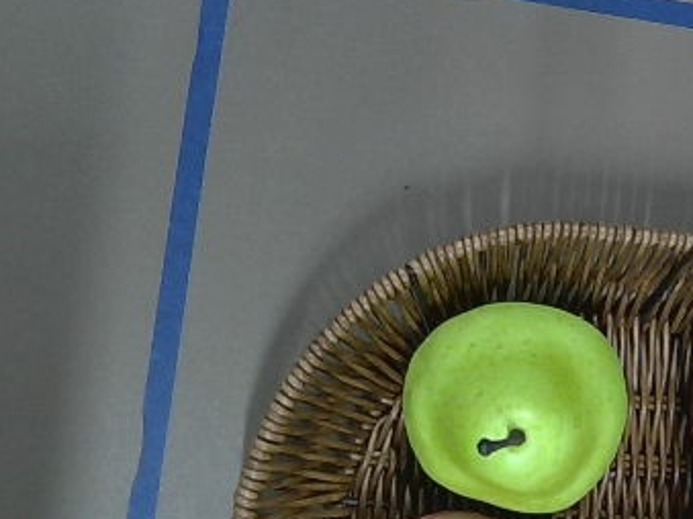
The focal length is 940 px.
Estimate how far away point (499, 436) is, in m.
0.284
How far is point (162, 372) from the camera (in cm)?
35.0
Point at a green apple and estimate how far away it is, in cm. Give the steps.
Location: (514, 391)
Opposite edges: (403, 407), (626, 407)
Apparent size = 626 - 403 = 223 px
True size ~ 7.3 cm
Distance = focal length * true size / apparent size = 940 * 7.3 / 223 = 30.8 cm
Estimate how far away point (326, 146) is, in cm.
35.7
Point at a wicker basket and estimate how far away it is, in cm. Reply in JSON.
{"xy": [332, 481], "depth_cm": 34.3}
